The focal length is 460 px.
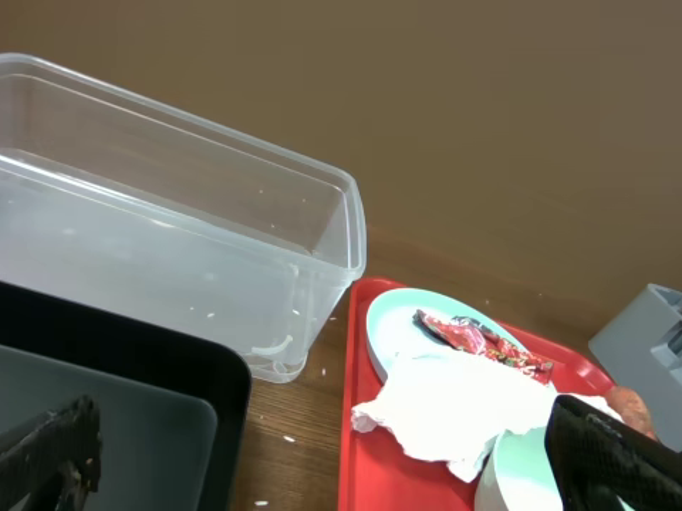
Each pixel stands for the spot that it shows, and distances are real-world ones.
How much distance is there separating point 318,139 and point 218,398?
38.3cm

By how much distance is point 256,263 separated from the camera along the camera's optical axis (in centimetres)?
28.0

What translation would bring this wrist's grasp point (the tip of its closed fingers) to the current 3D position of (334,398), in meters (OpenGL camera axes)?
(-0.001, -0.071, -0.244)

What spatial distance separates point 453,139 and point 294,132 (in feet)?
0.655

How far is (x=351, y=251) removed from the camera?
1.062 feet

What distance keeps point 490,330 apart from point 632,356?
0.181 metres

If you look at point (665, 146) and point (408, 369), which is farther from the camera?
point (665, 146)

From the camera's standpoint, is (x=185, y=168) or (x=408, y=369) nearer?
(x=408, y=369)

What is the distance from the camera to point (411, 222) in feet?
2.091

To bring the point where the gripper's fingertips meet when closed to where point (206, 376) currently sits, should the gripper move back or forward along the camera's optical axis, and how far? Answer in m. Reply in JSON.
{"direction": "forward", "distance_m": 0.187}

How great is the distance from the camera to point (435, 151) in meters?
0.589

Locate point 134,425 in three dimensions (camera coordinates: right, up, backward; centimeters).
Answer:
(-11.8, -9.7, -25.7)

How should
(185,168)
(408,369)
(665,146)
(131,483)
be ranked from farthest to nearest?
(665,146) > (185,168) > (408,369) > (131,483)

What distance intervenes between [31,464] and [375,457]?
0.263 meters

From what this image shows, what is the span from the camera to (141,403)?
0.886 feet

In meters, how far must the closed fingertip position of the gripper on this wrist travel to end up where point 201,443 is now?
0.201

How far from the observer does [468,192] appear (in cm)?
61.5

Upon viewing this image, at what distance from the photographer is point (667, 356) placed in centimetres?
47.6

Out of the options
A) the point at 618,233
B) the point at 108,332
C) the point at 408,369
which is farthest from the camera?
the point at 618,233

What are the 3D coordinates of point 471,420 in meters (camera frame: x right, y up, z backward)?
(0.088, -0.112, -0.313)

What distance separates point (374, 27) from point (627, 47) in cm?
28.8

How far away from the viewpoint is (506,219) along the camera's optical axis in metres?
0.634

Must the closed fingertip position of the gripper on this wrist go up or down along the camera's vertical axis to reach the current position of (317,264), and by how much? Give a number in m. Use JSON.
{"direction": "up", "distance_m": 0.028}

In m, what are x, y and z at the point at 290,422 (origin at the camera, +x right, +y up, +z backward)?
(-0.034, -0.111, -0.305)

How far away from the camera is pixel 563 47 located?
20.77 inches

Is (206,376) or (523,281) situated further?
(523,281)

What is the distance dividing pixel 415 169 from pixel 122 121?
35.0 centimetres
